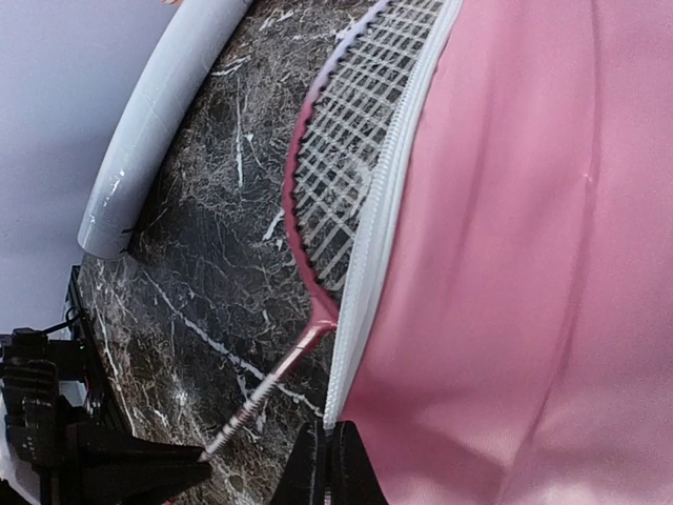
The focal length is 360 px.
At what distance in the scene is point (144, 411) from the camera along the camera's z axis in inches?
13.03

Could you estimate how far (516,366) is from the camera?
0.12m

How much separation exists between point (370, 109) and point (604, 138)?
12.2 centimetres

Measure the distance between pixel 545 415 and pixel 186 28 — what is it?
1.311 feet

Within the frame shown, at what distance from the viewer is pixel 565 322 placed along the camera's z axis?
0.11m

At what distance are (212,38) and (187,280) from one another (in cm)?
24.0

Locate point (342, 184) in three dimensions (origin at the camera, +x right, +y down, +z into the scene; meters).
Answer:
(0.008, -0.037, 0.191)

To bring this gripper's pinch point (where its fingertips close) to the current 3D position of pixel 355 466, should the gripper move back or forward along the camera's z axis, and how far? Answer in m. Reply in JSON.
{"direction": "back", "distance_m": 0.023}

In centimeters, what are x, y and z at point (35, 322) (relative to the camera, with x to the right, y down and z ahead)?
(-60.9, 14.4, 57.3)

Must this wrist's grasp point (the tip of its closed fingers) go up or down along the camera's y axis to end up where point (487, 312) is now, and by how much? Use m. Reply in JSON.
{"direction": "up", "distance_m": 0.028}

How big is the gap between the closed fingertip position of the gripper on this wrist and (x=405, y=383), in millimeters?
64

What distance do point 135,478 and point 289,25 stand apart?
354 mm

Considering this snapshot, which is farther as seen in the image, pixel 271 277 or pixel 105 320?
pixel 105 320

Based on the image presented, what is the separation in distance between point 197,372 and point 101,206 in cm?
20.9

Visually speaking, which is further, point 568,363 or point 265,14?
point 265,14

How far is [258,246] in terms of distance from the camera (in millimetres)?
248

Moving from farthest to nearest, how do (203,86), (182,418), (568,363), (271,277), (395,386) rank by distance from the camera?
(203,86) → (182,418) → (271,277) → (395,386) → (568,363)

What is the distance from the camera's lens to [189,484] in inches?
7.38

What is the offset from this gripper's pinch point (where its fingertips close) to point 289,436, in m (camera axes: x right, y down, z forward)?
(-0.024, 0.064, 0.115)

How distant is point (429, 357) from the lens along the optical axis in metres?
0.14

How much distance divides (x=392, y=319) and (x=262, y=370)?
0.12 meters

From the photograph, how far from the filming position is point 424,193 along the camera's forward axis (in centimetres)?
15.2

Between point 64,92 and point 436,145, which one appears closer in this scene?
point 436,145

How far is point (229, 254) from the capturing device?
10.50 inches

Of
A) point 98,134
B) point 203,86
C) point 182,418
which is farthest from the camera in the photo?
point 98,134

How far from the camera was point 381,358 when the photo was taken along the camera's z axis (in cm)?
15.6

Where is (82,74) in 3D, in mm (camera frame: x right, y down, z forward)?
(-394, -288, 440)
